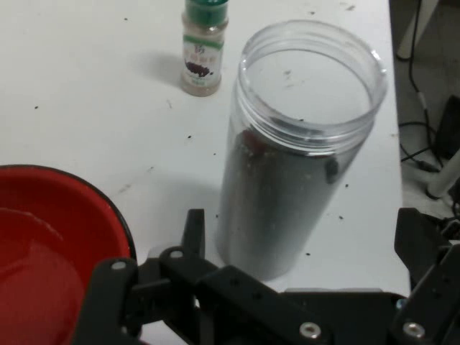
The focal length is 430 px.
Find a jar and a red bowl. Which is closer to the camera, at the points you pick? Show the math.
Jar: at (310, 89), depth ≈ 19.5 cm
Red bowl: at (61, 226), depth ≈ 29.3 cm
Comparison: 19.5 < 29.3
Closer: jar
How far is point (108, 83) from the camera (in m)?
0.403
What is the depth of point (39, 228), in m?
0.296
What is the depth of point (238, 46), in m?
0.445
